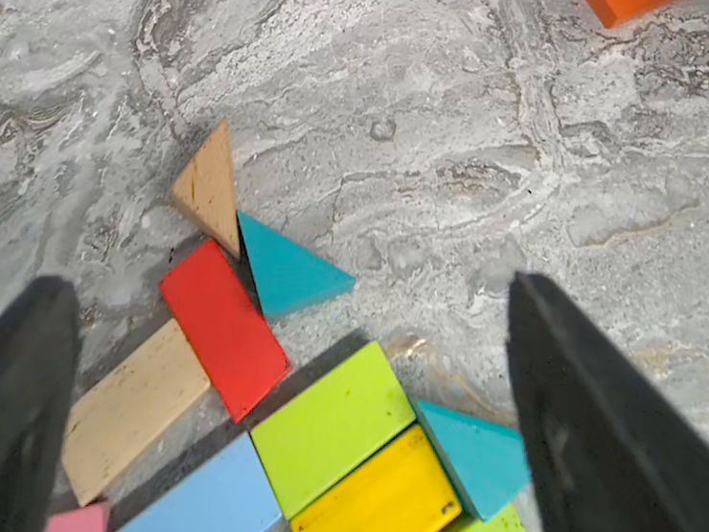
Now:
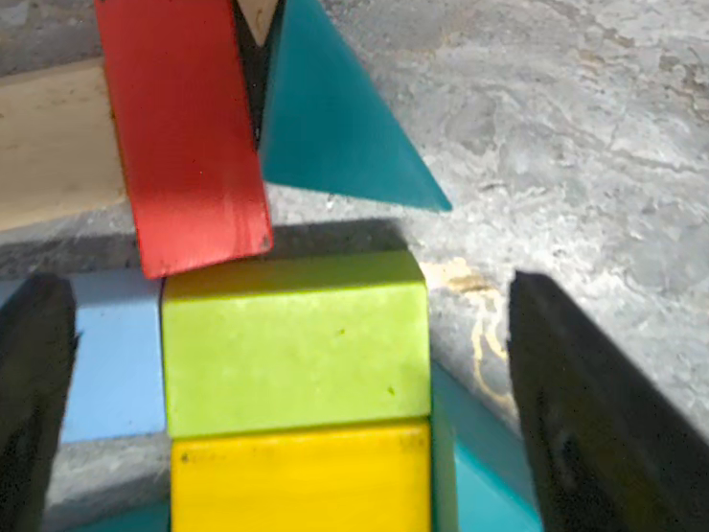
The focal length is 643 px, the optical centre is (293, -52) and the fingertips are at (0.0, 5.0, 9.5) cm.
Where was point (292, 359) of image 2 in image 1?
[330, 428]
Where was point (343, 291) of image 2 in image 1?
[338, 368]
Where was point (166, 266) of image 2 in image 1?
[245, 409]
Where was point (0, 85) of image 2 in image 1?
[127, 356]
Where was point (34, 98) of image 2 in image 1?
[146, 352]
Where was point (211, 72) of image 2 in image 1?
[227, 290]
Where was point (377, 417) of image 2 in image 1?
[390, 435]
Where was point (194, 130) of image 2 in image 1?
[230, 324]
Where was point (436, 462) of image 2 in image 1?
[434, 445]
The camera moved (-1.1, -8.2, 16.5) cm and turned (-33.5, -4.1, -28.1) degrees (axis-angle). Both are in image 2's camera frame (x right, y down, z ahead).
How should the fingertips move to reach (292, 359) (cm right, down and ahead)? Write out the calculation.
Same point in image 1: (330, 428)
Lens distortion: small
With the camera's turn undone = (330, 428) rotated by (33.5, 4.1, 28.1) degrees = (260, -24)
Parallax in y = -24 − 359 = -383 px
Pixels from centre = -24 − (-52) = 28 px
Depth = (focal length × move down − pixels from centre × move ahead) / parallax = (643 × (-8.2) − 28 × 16.5) / (-383) = (-5272.6 − 462) / (-383) = -5734.6 / (-383) = 15.0 cm
Right of the camera ≈ 0.0 cm
Down from the camera ≈ 9.0 cm
Offset = (right, down, depth) − fingertips = (0.0, 9.0, 15.0) − (0.0, 5.0, 9.5) = (0.0, 4.0, 5.5) cm
Between the fingers? no
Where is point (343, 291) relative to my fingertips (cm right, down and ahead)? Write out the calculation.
Same point in image 1: (338, 368)
Lens distortion: small
With the camera's turn undone = (338, 368) rotated by (33.5, 4.1, 28.1) degrees = (286, -56)
Parallax in y = -56 − 291 = -347 px
Pixels from centre = -56 − (-52) = -4 px
Depth = (focal length × move down − pixels from centre × move ahead) / parallax = (643 × (-8.2) − (-4) × 16.5) / (-347) = (-5272.6 − (-66)) / (-347) = -5206.6 / (-347) = 15.0 cm
Right of the camera ≈ 1.2 cm
Down from the camera ≈ 7.5 cm
Offset = (right, down, depth) − fingertips = (1.2, 7.5, 15.0) − (0.0, 5.0, 9.5) = (1.2, 2.5, 5.5) cm
Between the fingers? no
